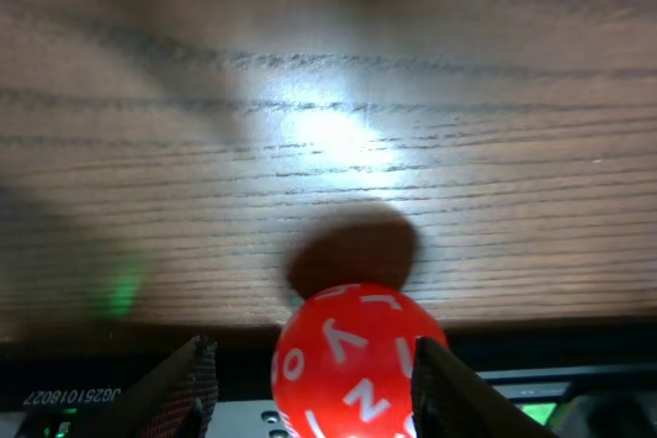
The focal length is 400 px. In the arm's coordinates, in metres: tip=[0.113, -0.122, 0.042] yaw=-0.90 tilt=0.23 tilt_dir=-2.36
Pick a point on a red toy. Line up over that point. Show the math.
Red toy: pixel (344, 351)
Where the gripper would land: (302, 212)
Gap right in the picture: about 0.012 m
Gap up in the picture: about -0.021 m
Picture right, in the arm's axes = (cos(yaw), sin(yaw)) = (cos(-0.90), sin(-0.90)) = (0.622, -0.783)
Picture up, in the arm's axes = (-sin(yaw), cos(yaw)) = (0.783, 0.622)
Move = gap right * picture right + gap up * picture up = 0.012 * (0.622, -0.783) + (-0.021) * (0.783, 0.622) = (-0.009, -0.022) m
New position = tip + move = (0.113, -0.122) + (-0.009, -0.022) = (0.104, -0.144) m
Length of the move = sqrt((-0.009)^2 + (-0.022)^2) = 0.024 m
Lined up before the move (within 0.02 m)? 0.024 >= 0.02, so no
